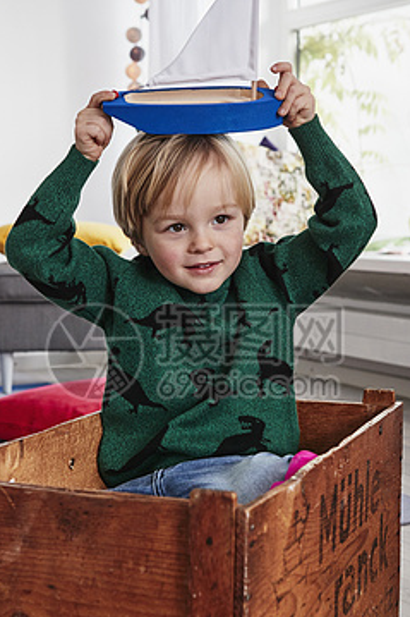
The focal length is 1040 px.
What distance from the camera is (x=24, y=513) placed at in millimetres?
961

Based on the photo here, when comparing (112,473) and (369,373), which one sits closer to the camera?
(112,473)

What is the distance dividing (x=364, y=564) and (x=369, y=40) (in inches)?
137

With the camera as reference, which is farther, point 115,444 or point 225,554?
point 115,444

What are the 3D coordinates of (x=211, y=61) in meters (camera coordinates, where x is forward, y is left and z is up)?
(1.25, -0.01, 0.29)

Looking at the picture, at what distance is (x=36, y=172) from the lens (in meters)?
4.53

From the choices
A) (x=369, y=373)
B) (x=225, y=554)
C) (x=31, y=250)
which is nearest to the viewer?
(x=225, y=554)

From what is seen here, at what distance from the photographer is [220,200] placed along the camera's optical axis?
127cm

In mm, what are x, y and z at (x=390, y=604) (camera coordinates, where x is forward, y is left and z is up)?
(1394, -250, -399)

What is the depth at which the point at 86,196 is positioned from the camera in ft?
15.2

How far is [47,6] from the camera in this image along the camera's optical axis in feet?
14.7

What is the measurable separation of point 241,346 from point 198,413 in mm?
107

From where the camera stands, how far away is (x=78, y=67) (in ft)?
14.9

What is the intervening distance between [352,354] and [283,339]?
2.50 meters

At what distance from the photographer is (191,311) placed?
1.32m

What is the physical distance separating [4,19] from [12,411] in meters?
2.19

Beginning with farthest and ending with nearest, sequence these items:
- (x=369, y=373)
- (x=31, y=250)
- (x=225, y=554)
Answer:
(x=369, y=373), (x=31, y=250), (x=225, y=554)

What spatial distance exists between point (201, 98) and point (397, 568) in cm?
69

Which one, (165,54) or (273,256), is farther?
(165,54)

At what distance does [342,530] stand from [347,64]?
3.64 meters

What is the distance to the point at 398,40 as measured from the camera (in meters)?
4.22

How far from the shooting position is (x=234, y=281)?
136 cm

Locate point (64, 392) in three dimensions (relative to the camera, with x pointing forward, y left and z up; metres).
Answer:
(2.87, 0.39, -0.23)
